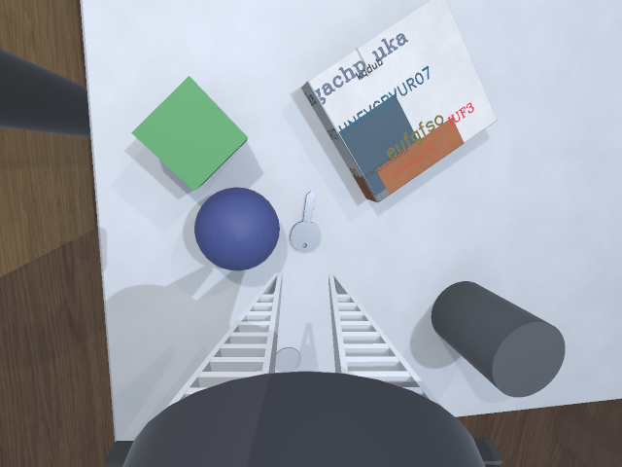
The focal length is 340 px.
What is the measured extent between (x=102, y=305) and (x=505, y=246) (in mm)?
1255

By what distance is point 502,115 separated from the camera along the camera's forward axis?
28.6cm

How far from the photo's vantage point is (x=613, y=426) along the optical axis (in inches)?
72.27

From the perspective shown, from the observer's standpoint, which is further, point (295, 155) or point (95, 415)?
point (95, 415)

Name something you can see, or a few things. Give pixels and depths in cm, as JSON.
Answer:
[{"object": "cylinder", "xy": [499, 339], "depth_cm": 24.0}, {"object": "key", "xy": [306, 229], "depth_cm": 27.0}, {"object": "ball", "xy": [236, 229], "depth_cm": 20.7}, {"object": "box", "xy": [401, 100], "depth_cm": 24.0}, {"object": "coin", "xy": [288, 359], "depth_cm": 29.4}, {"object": "block", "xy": [190, 134], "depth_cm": 20.0}]

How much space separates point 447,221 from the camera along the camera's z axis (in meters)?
0.298

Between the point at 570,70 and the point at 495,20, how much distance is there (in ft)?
0.276

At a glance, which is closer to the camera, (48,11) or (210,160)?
(210,160)

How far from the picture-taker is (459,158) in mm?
287

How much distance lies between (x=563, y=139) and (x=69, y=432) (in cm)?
165.7

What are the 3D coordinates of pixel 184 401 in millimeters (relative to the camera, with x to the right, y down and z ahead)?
(-24, 32, 65)

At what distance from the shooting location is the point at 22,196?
739 mm

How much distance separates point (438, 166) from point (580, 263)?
18.8 cm

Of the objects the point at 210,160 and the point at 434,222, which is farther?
the point at 434,222

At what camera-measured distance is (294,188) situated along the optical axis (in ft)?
0.869

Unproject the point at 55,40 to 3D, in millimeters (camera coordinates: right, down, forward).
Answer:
(-643, -486, 864)

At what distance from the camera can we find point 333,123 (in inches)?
9.21

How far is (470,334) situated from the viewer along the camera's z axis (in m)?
0.263
